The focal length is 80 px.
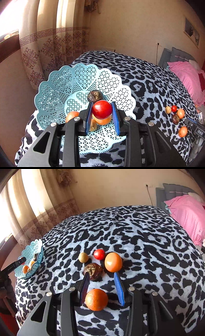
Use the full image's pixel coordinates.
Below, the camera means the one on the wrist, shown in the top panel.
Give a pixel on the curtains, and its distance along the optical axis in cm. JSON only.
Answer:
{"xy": [42, 42], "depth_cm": 36.7}

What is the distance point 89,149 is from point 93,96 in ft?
0.394

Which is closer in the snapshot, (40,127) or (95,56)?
(40,127)

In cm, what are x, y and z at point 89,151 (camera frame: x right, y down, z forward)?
(-1.9, 10.3, 8.8)

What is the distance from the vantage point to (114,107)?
101 millimetres

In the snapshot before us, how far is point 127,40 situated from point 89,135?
1.677m

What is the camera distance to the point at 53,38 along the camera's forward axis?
448mm

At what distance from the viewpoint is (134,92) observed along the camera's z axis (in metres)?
0.253

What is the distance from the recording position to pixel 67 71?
203 millimetres

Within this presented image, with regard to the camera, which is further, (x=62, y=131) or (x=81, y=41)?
(x=81, y=41)

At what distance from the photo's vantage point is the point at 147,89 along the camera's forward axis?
10.83 inches

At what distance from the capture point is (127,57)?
18.27 inches

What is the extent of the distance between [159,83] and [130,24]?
4.786 ft

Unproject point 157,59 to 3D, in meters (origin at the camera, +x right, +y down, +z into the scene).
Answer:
(1.292, -0.578, 1.440)

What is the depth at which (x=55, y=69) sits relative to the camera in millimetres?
560

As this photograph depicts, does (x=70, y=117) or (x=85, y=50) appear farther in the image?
(x=85, y=50)

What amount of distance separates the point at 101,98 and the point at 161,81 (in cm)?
34.9

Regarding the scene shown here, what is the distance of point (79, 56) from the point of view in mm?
392
